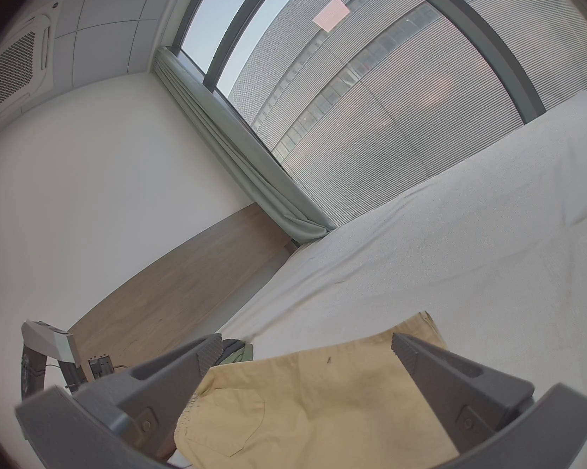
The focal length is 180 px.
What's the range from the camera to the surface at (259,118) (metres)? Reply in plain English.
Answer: From where the picture was taken, the surface at (259,118) is about 1.165 m away.
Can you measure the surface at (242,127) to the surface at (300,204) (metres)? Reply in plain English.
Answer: A string stretched from the surface at (242,127) to the surface at (300,204) would measure 0.653 m.
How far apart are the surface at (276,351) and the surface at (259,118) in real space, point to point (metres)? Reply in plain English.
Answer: From the surface at (276,351) to the surface at (259,118) it is 1.356 m.
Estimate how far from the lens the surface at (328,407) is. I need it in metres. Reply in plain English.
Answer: The surface at (328,407) is at a depth of 0.162 m.
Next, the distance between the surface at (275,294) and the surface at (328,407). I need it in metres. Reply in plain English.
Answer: The direct distance between the surface at (275,294) and the surface at (328,407) works out to 0.574 m.
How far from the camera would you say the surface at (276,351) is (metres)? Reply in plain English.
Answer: The surface at (276,351) sits 0.356 m from the camera.
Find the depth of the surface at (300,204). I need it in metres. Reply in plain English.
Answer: The range from the camera to the surface at (300,204) is 1.158 m.
